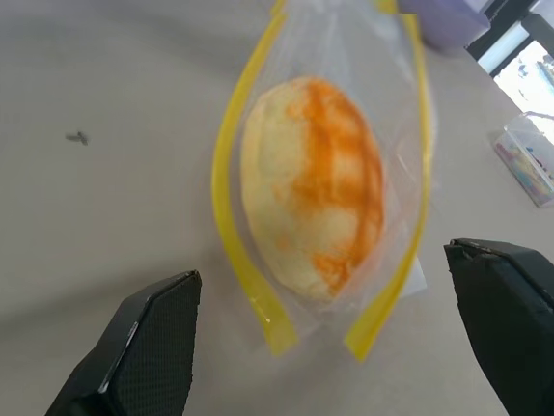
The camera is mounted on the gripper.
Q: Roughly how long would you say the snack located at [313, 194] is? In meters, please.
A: Roughly 0.091 m at its longest.
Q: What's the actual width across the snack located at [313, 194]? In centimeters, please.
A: I'd say 5.8 cm.
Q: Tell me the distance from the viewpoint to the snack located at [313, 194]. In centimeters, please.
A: 14.0 cm, roughly.
